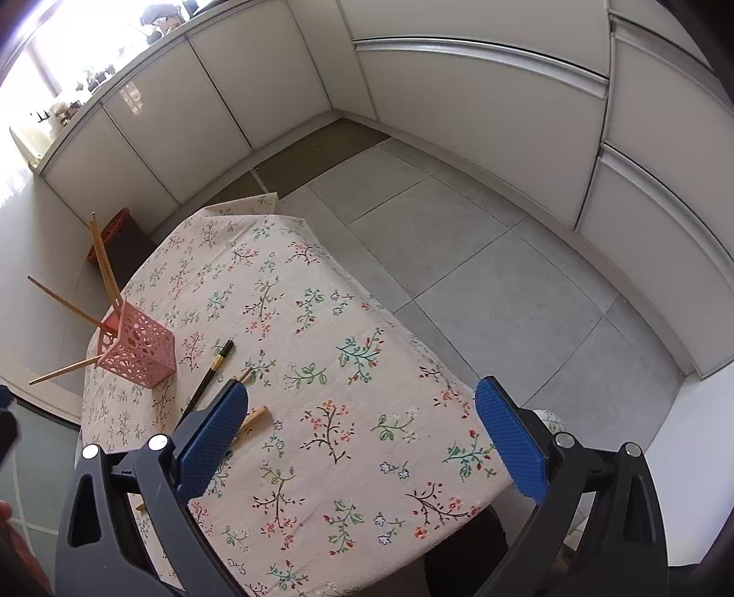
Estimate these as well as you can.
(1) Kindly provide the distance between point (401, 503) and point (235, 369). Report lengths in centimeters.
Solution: 21.6
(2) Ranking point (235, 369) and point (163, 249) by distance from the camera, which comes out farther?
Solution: point (163, 249)
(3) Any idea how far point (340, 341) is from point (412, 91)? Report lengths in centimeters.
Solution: 68.2
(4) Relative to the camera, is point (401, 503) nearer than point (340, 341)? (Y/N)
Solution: Y
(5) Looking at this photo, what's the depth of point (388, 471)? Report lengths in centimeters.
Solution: 19.6
